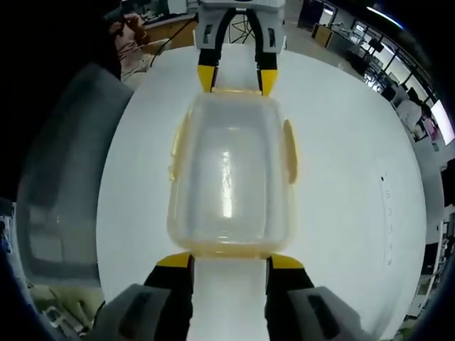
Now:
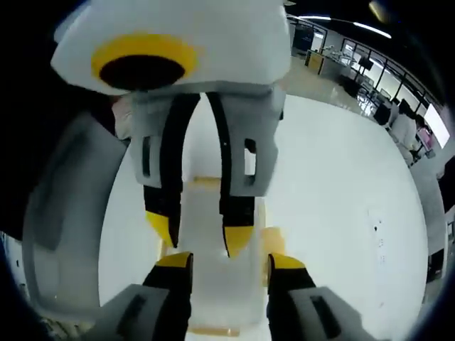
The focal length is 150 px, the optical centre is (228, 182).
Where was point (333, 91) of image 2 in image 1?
[338, 65]
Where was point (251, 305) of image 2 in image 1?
[269, 235]
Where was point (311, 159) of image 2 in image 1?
[319, 102]
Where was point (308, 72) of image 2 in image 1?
[314, 43]
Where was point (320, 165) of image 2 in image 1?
[327, 108]
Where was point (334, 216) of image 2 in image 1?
[344, 153]
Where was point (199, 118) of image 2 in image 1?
hidden
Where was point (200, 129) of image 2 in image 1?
hidden
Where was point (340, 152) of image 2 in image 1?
[346, 104]
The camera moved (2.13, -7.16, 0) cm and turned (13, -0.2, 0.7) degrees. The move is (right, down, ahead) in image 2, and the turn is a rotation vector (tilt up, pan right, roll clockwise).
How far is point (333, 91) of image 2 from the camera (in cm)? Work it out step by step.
Match in image 1: (338, 65)
Lens distortion: too large to triangulate
Depth by eye ≈ 233.0 cm
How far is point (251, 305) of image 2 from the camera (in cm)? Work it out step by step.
Match in image 1: (269, 235)
Lens distortion: too large to triangulate
Depth by eye ≈ 16.0 cm
